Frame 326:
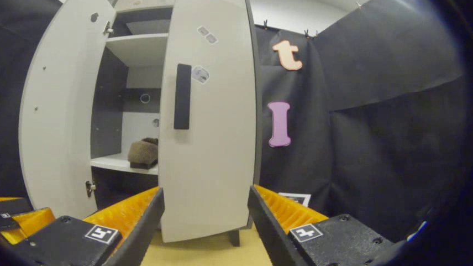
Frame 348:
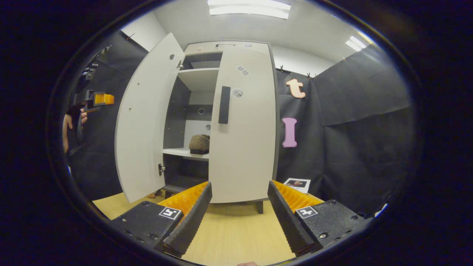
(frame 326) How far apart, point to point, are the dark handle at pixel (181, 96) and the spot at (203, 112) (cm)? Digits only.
7.2
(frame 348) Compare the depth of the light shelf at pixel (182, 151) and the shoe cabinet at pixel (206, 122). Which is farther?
shoe cabinet
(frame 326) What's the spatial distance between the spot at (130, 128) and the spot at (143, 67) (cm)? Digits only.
31.8
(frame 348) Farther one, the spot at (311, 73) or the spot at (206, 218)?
spot at (311, 73)
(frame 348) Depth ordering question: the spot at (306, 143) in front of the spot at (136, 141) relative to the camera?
nope
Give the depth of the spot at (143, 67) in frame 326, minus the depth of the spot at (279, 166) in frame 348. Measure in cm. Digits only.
-35.1
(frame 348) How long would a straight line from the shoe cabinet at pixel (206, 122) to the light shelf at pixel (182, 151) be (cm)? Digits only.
32.3
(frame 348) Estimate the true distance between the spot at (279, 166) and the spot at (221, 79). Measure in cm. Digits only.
93.7
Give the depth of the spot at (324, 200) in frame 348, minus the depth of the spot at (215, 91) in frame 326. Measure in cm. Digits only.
39.4
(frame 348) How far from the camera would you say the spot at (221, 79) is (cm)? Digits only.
44.9
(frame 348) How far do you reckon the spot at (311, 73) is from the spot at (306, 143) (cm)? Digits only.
112.0
